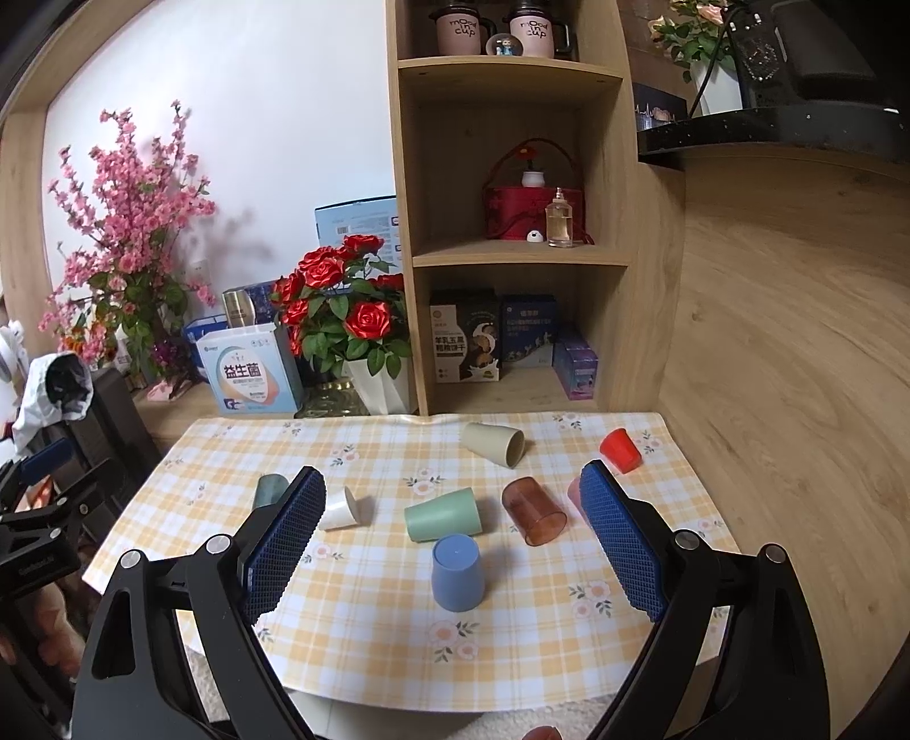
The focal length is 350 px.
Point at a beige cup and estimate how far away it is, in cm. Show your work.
Location: (493, 444)
Opposite edges: (460, 434), (524, 451)
Span in the image = sqrt((524 - 460)**2 + (451 - 434)**2) = 66 px
Actual span ~ 12.5 cm
Distance from the camera = focal length * actual span / span in the image = 350 * 12.5 / 66 = 66.3 cm
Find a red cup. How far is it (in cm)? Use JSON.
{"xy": [621, 449], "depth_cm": 57.0}
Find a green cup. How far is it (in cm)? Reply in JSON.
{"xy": [444, 515], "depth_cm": 46.7}
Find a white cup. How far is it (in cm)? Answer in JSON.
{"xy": [339, 508], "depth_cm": 48.8}
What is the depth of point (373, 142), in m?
0.792
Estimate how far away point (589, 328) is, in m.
0.841
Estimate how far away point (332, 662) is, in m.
0.311
